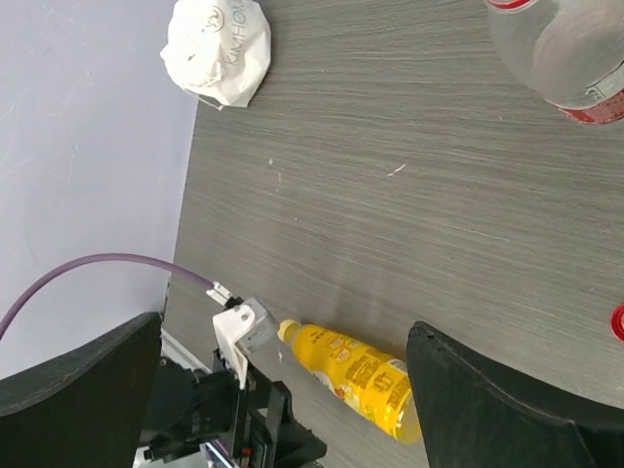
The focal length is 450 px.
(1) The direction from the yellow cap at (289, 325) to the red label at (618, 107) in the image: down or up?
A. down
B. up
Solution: B.
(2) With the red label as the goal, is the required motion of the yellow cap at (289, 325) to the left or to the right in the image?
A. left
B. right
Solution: B.
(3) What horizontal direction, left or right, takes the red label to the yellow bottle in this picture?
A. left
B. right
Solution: A.
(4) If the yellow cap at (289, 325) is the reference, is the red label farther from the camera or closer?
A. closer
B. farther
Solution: A.
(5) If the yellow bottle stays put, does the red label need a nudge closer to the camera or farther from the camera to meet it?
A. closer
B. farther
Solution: B.
